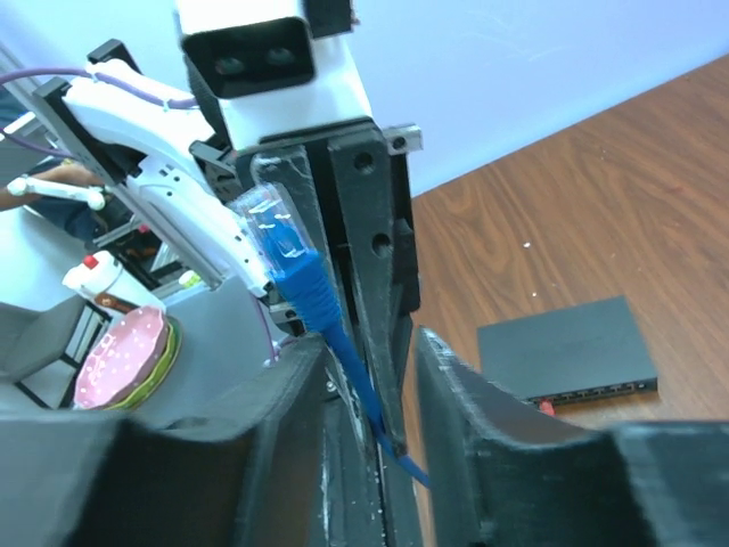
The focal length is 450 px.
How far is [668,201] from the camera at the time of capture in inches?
21.77

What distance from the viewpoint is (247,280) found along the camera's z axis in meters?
0.53

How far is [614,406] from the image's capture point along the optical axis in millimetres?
424

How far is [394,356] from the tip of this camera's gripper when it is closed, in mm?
31

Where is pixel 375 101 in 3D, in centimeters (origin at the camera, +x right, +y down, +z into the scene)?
(0.3, -28.5, 71.3)

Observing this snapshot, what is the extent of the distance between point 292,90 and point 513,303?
0.44 m

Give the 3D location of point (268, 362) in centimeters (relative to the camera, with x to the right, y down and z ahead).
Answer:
(-15.6, 12.2, 66.4)

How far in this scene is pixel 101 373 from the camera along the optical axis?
2.400 ft

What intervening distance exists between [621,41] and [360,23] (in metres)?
0.41

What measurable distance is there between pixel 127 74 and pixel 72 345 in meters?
2.14

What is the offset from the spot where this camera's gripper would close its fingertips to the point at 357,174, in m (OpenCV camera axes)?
(-0.005, -0.059, 0.024)

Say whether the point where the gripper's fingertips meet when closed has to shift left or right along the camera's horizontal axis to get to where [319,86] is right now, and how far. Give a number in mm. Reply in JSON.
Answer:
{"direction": "left", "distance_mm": 20}

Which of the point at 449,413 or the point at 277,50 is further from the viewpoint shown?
the point at 277,50

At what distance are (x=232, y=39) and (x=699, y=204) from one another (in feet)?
1.90

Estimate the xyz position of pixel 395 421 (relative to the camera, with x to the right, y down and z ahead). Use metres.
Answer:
(0.008, 0.053, 0.167)

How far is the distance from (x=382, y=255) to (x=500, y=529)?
13.8 cm

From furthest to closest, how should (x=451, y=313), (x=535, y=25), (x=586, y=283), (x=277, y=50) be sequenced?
(x=535, y=25) > (x=451, y=313) > (x=586, y=283) > (x=277, y=50)

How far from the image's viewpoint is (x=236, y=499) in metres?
0.05

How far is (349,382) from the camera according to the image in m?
0.16

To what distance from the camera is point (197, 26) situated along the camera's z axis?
0.14 metres

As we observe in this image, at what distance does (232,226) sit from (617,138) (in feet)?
1.88

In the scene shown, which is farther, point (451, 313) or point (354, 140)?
point (451, 313)

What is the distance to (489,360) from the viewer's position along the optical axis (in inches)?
19.21

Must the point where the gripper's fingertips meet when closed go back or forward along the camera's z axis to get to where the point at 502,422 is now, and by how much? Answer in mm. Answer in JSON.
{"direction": "back", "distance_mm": 77}

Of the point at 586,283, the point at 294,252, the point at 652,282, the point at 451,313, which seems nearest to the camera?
the point at 294,252

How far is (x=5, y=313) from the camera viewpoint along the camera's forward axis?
6.565 ft

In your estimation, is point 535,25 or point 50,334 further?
point 50,334
